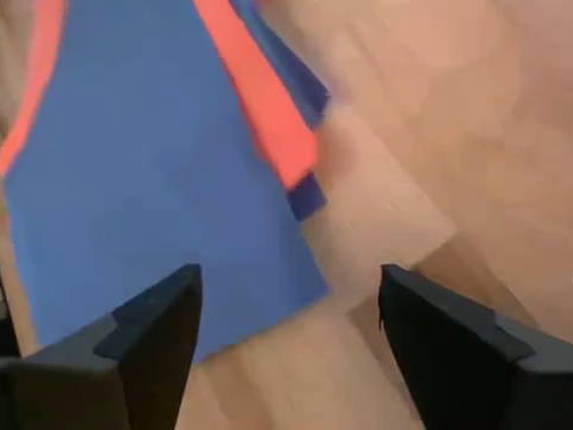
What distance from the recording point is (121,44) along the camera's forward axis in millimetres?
200

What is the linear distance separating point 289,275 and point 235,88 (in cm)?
7.4

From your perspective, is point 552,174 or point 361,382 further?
point 361,382

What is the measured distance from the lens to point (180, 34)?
16.8 cm

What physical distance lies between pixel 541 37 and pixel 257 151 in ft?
0.288

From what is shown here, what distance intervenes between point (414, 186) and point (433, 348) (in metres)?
0.045

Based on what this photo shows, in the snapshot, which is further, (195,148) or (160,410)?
(195,148)

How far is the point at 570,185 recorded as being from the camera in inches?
3.42

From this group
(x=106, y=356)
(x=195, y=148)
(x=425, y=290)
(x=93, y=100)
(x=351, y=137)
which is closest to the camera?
(x=106, y=356)

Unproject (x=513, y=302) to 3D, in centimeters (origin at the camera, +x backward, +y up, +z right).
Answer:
(-9.5, -2.1, 5.3)

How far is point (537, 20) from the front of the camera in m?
0.089

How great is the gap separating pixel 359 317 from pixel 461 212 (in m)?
0.044

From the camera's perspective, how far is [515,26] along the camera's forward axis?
91mm

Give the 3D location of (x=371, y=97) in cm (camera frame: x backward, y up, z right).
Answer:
(-11.5, 3.4, 2.5)

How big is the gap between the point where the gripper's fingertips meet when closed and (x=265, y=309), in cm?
4.2

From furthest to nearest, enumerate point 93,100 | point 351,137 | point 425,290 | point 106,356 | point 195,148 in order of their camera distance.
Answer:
point 93,100 > point 195,148 > point 351,137 > point 425,290 > point 106,356

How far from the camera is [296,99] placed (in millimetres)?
130

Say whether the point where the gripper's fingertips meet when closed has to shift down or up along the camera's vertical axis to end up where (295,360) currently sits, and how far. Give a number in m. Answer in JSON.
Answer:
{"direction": "down", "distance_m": 0.033}

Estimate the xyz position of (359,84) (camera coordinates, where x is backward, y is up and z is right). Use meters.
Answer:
(-0.117, 0.039, 0.022)

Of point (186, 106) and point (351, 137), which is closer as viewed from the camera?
point (351, 137)

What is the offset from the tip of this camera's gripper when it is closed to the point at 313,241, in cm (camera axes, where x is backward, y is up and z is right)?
(-2.1, 1.0, 0.7)

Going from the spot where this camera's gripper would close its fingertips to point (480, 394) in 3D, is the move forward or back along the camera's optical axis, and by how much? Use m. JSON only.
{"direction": "back", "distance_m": 0.042}

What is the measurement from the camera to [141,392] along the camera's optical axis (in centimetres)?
6.1

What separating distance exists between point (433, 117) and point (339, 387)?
0.088m

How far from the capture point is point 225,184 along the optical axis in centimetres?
15.6

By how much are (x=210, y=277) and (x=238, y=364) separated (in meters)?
0.038

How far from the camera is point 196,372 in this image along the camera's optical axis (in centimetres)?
18.0
